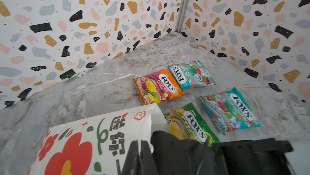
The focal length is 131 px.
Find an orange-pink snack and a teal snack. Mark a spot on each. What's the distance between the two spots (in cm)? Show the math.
Orange-pink snack: at (159, 87), depth: about 47.7 cm
Teal snack: at (192, 74), depth: about 51.5 cm
Difference in the image plane: about 14.2 cm
Depth difference = 51.5 - 47.7 = 3.8 cm
Total distance = sqrt(difference in the image plane^2 + depth difference^2) = sqrt(14.2^2 + 3.8^2) = 14.7 cm
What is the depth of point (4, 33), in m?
0.355
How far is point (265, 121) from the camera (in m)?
0.439
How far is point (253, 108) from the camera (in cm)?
47.0
